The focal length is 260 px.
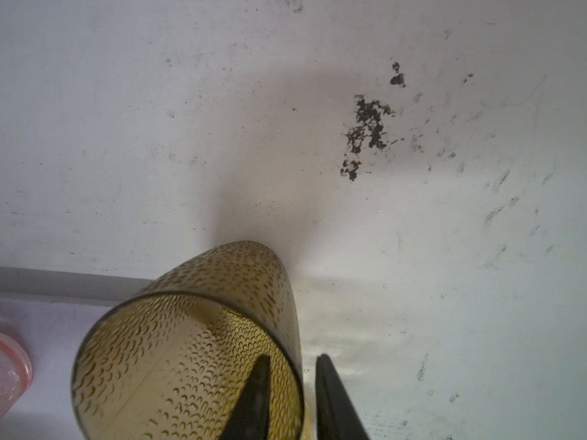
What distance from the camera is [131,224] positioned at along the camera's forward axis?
171 millimetres

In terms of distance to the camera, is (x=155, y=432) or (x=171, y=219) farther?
(x=171, y=219)

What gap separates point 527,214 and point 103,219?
27.2 cm

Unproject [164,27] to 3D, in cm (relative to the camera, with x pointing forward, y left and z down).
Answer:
(14.9, 7.5, -10.4)

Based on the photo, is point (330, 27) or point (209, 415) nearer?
point (209, 415)

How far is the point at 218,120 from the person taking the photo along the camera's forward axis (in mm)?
158

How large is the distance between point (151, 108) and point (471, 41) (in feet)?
0.622

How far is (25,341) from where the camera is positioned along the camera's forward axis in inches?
7.46

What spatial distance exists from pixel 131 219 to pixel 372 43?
0.590ft

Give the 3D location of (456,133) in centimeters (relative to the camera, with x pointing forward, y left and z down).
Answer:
(15.5, -9.8, -4.9)

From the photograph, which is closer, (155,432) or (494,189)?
(155,432)

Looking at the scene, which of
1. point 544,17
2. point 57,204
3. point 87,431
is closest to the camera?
point 87,431

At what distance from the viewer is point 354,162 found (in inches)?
6.32

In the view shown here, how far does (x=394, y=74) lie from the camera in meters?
0.151

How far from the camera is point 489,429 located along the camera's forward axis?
192 mm

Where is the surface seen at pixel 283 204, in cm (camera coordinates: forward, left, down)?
(16.6, 0.6, -1.0)

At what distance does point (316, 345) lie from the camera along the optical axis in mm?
185

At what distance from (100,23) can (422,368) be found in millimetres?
292

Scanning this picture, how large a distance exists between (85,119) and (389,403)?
0.274 m

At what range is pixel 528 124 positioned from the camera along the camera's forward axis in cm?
15.2

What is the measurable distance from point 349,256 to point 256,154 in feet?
0.281

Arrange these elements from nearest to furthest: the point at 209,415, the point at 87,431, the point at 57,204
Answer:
the point at 87,431 → the point at 209,415 → the point at 57,204

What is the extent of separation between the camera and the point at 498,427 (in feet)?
0.628
